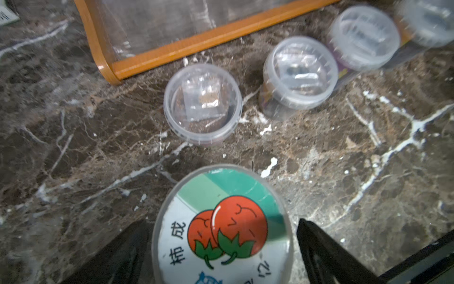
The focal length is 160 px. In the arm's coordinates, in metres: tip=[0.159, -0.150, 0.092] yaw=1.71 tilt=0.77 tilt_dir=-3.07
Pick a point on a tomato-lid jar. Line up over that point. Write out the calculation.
Tomato-lid jar: pixel (223, 239)
Going straight down, the gripper lands at: (223, 227)
Offset right in the image ≈ 0.000 m
Offset up in the image ≈ -0.005 m
Image right, in the arm's axes = (cos(yaw), sin(yaw)) = (cos(1.71), sin(1.71)) = (-0.139, 0.990)
Image up, in the arm's axes = (-sin(yaw), cos(yaw)) = (-0.990, -0.139)
Move = offset right * image right + offset up * image up = 0.000 * (-0.139, 0.990) + (-0.005) * (-0.990, -0.139) = (0.005, 0.001) m
Goal = tip + move = (0.159, -0.150) + (0.005, 0.001) = (0.164, -0.149) m
Length of the move = sqrt(0.005^2 + 0.001^2) = 0.005 m
Lined up to begin with (within 0.02 m)? 0.005 < 0.02, so yes
